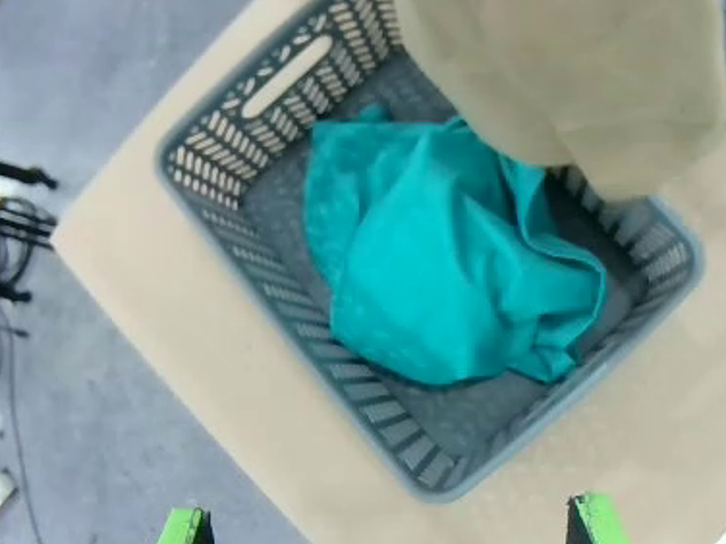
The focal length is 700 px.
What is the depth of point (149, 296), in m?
0.59
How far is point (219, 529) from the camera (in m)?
1.48
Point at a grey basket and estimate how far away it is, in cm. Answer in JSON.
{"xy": [232, 161], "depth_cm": 52.9}
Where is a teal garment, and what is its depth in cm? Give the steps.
Position in the image: (450, 272)
Edge pixels: (455, 120), (455, 380)
Apparent span = 380 - 120 = 260 px
Physical span ≈ 17.5 cm
Depth = focal length × physical span / apparent span = 700 × 17.5 / 260 = 47.1 cm
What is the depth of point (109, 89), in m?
1.67
